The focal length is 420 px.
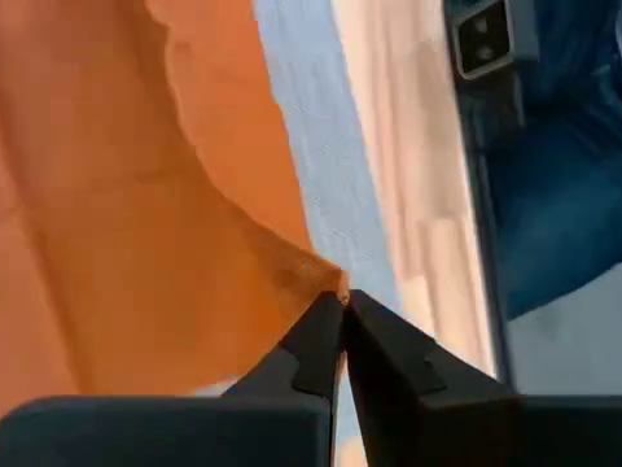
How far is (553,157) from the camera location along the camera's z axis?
0.607m

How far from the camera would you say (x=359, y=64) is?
287mm

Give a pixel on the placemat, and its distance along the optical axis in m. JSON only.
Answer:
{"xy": [306, 144], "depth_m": 0.268}

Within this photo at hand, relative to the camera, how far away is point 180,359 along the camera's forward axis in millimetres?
221

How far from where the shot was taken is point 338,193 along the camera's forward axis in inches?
10.87

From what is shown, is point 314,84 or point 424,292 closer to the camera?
point 314,84

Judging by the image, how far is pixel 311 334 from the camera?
77 millimetres

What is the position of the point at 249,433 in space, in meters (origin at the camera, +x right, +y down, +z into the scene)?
(-0.005, 0.017, 0.034)

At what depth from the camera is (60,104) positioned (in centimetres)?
20.6

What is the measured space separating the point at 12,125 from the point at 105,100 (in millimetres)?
44

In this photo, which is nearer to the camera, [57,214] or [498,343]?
[57,214]

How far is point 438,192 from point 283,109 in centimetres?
13.1

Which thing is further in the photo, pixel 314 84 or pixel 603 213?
pixel 603 213

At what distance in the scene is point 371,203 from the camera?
11.29 inches

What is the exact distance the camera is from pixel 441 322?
1.012ft

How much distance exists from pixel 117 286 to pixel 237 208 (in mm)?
76

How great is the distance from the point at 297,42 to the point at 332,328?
9.26 inches

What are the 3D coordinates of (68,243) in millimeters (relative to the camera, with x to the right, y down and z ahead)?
(-120, 5, 204)
